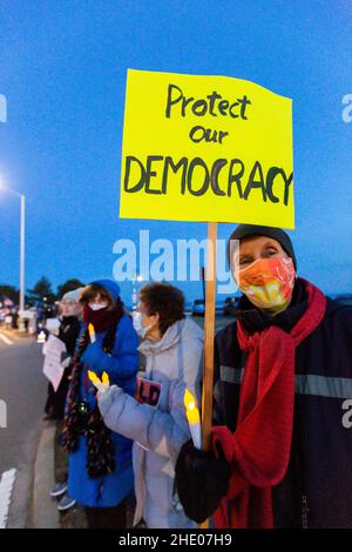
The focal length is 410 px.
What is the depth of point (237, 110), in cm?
129.8
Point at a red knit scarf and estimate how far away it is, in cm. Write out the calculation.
Position in the image: (264, 419)
Endpoints: (238, 525), (302, 278)
Size in the image = √((302 - 238)² + (525 - 278)²) = 255 px
Real size ≈ 72.0 cm
Distance = focal length · real size / size in the image = 410 · 72.0 / 255 = 115.8 cm
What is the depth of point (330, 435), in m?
1.131
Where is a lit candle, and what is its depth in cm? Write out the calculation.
Position in the image: (193, 418)
Endpoints: (187, 389), (200, 449)
Size in the image = √((200 - 187)² + (449 - 389)²) = 61 px
Real size ≈ 15.8 cm
Distance = focal length · real size / size in the image = 410 · 15.8 / 61 = 106.2 cm
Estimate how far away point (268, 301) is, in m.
1.292
